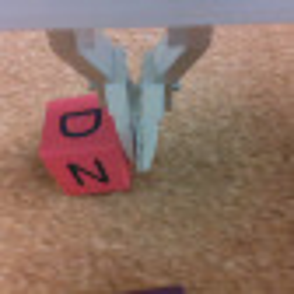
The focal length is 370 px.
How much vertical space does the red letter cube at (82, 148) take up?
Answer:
4.4 cm.
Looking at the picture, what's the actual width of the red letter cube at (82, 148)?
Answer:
3.4 cm.
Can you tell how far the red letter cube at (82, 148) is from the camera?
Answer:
15.9 cm.
